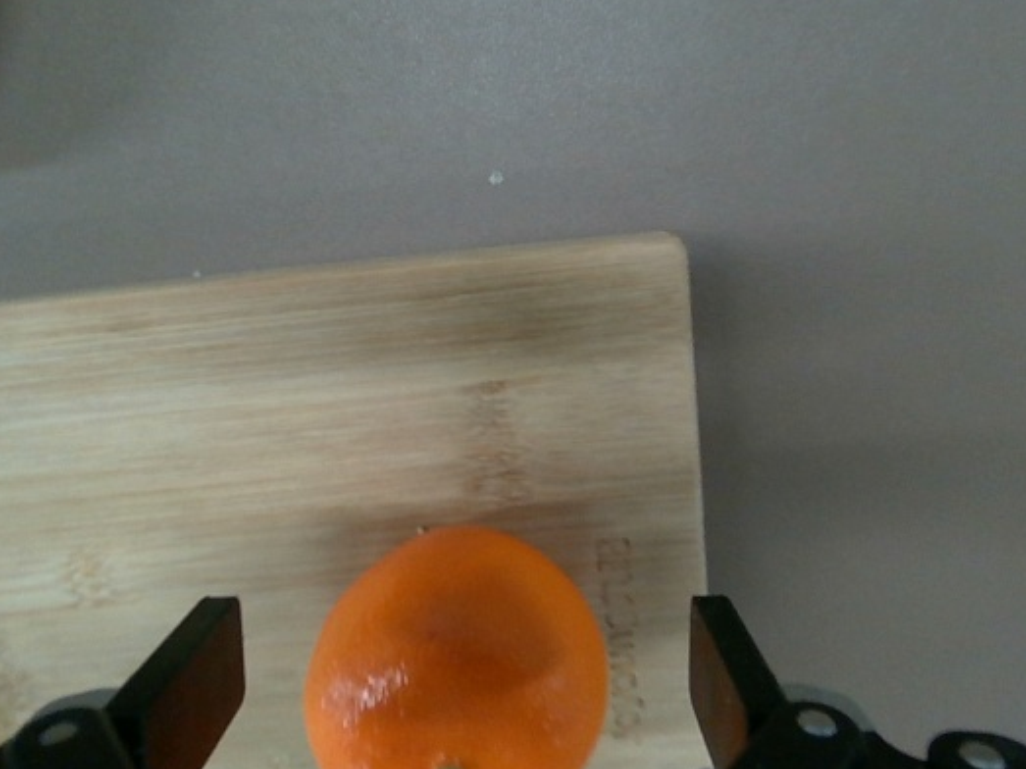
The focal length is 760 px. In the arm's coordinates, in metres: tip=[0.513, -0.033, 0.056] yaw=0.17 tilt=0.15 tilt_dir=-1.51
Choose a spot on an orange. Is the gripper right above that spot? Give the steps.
Orange: at (456, 652)
Going straight down, the gripper lands at: (468, 612)
Offset right in the picture ≈ -0.002 m
Offset up in the picture ≈ -0.005 m
Picture right, in the arm's axes = (cos(yaw), sin(yaw)) = (cos(0.17), sin(0.17)) = (0.986, 0.169)
Picture up, in the arm's axes = (-sin(yaw), cos(yaw)) = (-0.169, 0.986)
Move = offset right · picture right + offset up · picture up = -0.002 · (0.986, 0.169) + (-0.005) · (-0.169, 0.986) = (-0.001, -0.005) m
Target = tip + move = (0.513, -0.033) + (-0.001, -0.005) = (0.512, -0.038) m
Distance to move = √((-0.001)² + (-0.005)²) = 0.005 m
Lined up (within 0.02 m)? 0.005 < 0.02, so yes
